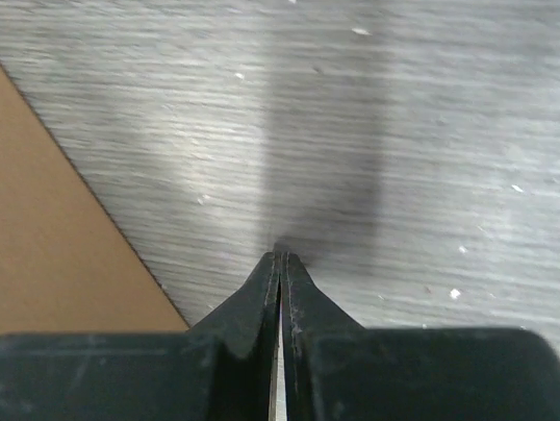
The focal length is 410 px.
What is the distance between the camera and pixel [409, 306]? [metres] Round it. 0.15
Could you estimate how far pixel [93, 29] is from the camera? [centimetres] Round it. 13
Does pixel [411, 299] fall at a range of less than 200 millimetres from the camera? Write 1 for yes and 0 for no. 1
